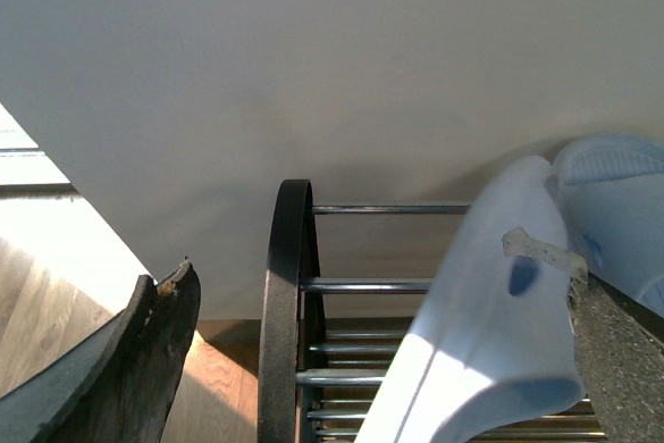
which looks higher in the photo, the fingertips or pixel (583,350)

the fingertips

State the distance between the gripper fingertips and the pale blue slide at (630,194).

23.6 cm

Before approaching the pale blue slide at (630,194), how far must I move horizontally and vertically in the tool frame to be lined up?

right: 16.6 cm; down: 7.0 cm

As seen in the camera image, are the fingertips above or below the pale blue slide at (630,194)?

below

